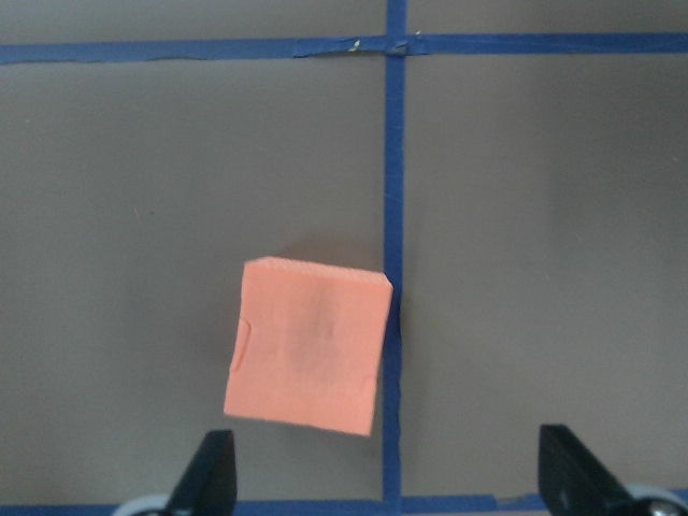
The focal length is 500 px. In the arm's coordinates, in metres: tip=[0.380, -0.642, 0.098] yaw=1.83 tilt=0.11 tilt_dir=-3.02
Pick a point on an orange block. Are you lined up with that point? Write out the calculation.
Orange block: pixel (304, 368)
Where the gripper would land: (375, 405)
Gap right in the image ~ -0.028 m
Gap up in the image ~ 0.016 m
Image right, in the arm's axes = (cos(yaw), sin(yaw)) = (cos(1.83), sin(1.83)) = (-0.256, 0.967)
Image up, in the arm's axes = (-sin(yaw), cos(yaw)) = (-0.967, -0.256)
Move = gap right * image right + gap up * image up = -0.028 * (-0.256, 0.967) + 0.016 * (-0.967, -0.256) = (-0.008, -0.031) m
Goal = tip + move = (0.380, -0.642) + (-0.008, -0.031) = (0.372, -0.673) m
Length of the move = sqrt((-0.008)**2 + (-0.031)**2) = 0.032 m
Lined up (within 0.02 m)? 0.032 >= 0.02, so no
